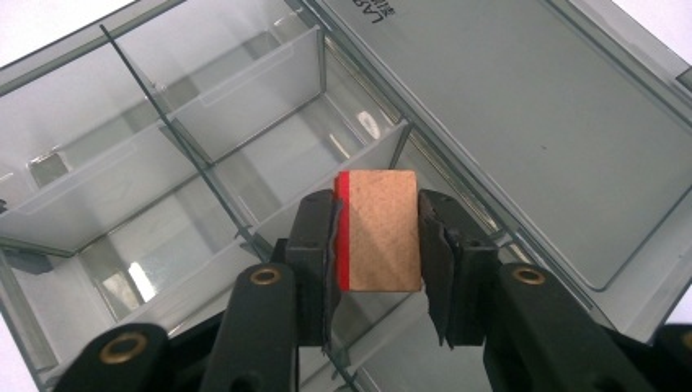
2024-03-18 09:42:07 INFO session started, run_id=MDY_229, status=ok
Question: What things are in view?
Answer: A black gripper, a brown block with a red side, and a clear plastic box with dividers are in view.

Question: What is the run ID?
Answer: MDY_229

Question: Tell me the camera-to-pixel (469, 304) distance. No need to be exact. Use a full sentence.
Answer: The depth of pixel (469, 304) is 7 cm.

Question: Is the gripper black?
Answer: Yes, the gripper is black.

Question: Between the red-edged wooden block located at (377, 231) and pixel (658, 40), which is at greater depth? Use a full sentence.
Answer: Between the red-edged wooden block located at (377, 231) and pixel (658, 40), the object deeper in the scene is pixel (658, 40).

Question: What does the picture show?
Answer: A black two-jawed gripper holds a light brown block with a red edge above a clear plastic box divided into compartments.

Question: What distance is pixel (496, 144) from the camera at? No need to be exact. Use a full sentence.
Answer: Looking through the camera, pixel (496, 144) is about 16 cm away.

